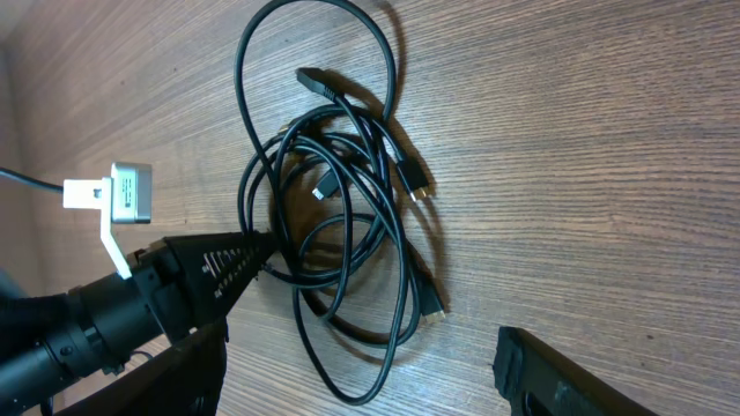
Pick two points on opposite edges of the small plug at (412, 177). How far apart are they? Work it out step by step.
Physical span ~ 2.8 cm
Edges: (404, 160), (423, 198)
Apparent span = sqrt((423 - 404)**2 + (198 - 160)**2) = 42 px
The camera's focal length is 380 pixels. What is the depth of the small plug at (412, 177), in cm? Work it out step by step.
Depth = focal length * physical span / apparent span = 380 * 2.8 / 42 = 25.3 cm
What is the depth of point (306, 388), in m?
0.337
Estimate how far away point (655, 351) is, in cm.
18.2
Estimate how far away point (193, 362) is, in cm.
7.7
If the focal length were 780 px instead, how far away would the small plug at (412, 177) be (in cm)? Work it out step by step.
Depth = focal length * physical span / apparent span = 780 * 2.8 / 42 = 52.0 cm
